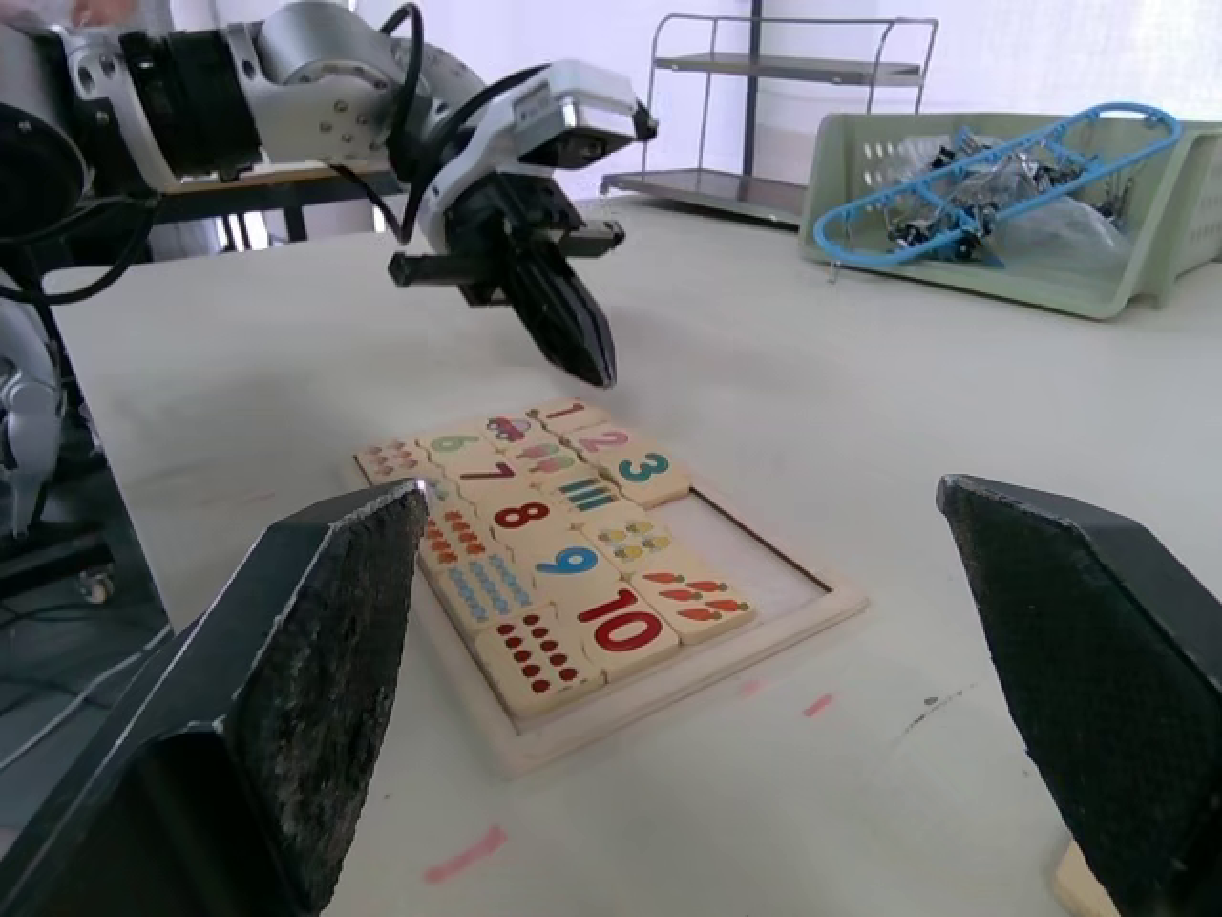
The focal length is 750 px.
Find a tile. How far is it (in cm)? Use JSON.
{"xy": [531, 658], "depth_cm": 21.7}
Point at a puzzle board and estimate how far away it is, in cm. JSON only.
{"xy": [592, 587], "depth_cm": 24.6}
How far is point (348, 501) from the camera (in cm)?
8.8
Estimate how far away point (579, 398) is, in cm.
39.3
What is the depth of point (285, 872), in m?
0.062
